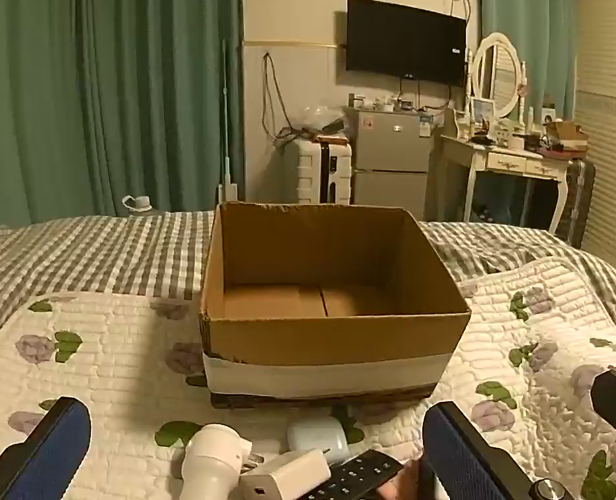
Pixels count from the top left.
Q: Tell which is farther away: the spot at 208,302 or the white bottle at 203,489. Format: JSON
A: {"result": "spot at 208,302"}
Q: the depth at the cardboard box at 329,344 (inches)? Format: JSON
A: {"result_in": 11.5}
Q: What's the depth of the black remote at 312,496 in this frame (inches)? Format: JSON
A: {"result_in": 10.0}
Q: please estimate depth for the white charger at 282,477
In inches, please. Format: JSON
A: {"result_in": 9.5}
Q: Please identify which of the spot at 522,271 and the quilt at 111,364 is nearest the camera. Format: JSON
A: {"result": "quilt at 111,364"}
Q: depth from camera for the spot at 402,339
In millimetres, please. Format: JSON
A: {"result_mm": 304}
